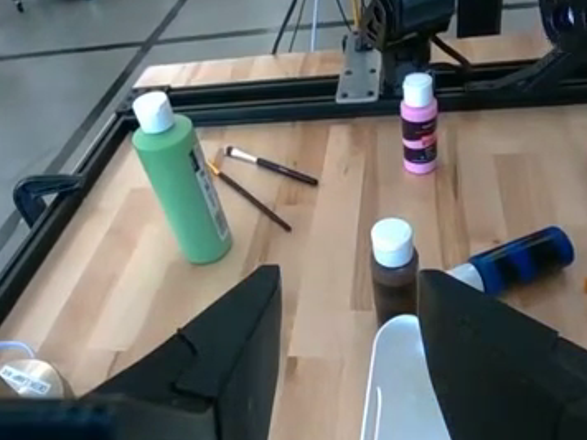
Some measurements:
The distance from the camera to the point at (x=79, y=84) is 106.1in.
The distance between the lens and the point at (x=352, y=430) is 14.3in.
Between the point at (x=117, y=206) and the point at (x=139, y=63), the one that lies farther from the camera is the point at (x=139, y=63).
The distance between the lens and the point at (x=112, y=33) is 121.5in.
Of the point at (x=497, y=276) and the point at (x=203, y=345), the one in front from the camera's view is the point at (x=203, y=345).
